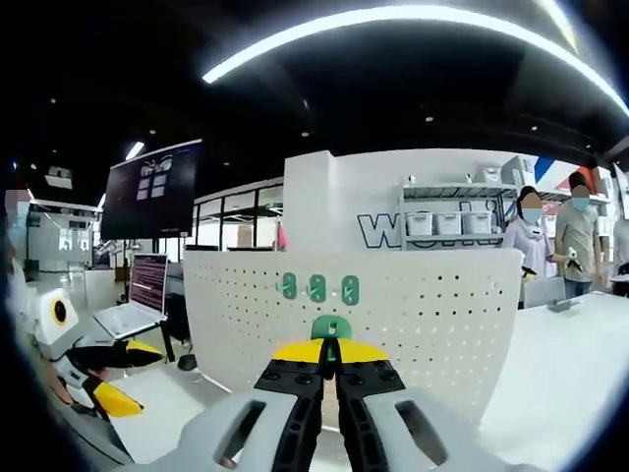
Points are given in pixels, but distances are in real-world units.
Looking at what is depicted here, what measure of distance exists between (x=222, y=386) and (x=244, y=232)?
4059mm

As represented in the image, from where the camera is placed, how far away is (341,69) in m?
1.604

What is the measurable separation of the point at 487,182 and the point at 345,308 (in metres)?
2.549

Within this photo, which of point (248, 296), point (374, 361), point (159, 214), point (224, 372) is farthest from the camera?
point (159, 214)

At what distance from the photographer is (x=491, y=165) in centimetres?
211.0

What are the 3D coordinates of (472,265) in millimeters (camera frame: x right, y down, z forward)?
(205, 33, 238)

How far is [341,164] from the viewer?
2977mm

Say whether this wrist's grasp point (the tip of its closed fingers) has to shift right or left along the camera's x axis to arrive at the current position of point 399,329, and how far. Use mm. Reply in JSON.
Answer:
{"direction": "right", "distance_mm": 96}

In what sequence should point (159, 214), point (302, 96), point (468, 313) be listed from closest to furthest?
point (468, 313), point (159, 214), point (302, 96)

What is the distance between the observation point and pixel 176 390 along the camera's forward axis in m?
0.328

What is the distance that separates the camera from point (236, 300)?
379 millimetres

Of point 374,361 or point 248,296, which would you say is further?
point 248,296

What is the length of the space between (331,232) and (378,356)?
268.3 centimetres

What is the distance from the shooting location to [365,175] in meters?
2.828

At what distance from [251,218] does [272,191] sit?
74.3 centimetres

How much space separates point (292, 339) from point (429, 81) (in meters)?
2.576

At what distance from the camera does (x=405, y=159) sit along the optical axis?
261.4cm

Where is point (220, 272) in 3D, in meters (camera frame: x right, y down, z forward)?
(-0.222, 0.065, 0.398)

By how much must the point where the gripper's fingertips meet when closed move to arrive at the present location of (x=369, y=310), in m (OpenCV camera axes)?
(0.052, 0.044, 0.161)

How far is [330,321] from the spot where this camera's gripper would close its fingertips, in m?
0.012

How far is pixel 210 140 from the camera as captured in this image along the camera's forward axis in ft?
8.405

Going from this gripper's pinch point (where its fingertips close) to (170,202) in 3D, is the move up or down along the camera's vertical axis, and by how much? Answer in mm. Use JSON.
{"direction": "up", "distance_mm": 194}

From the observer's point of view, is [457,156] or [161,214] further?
[457,156]

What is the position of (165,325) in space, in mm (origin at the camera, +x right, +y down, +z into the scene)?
(-698, 366, 654)

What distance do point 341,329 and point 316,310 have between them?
0.208 meters

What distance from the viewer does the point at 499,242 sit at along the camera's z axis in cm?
202.8

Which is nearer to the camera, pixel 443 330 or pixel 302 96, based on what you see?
pixel 443 330
